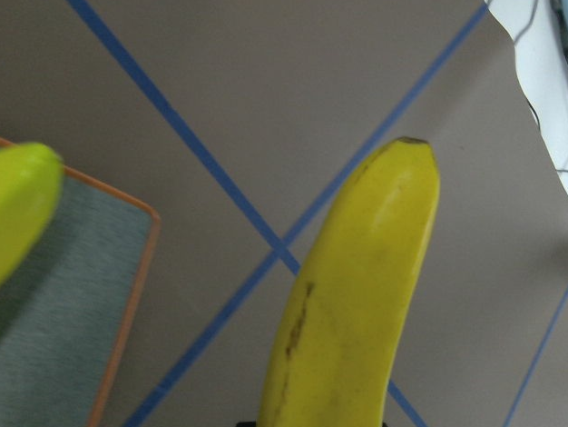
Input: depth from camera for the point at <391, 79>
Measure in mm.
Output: About 414 millimetres.
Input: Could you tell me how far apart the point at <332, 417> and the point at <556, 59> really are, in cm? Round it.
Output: About 92 centimetres.
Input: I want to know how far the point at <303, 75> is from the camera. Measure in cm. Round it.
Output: About 36 centimetres.
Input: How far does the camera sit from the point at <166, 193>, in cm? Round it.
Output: About 30 centimetres.
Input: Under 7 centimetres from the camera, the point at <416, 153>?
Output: No.
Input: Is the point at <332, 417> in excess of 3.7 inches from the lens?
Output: Yes.
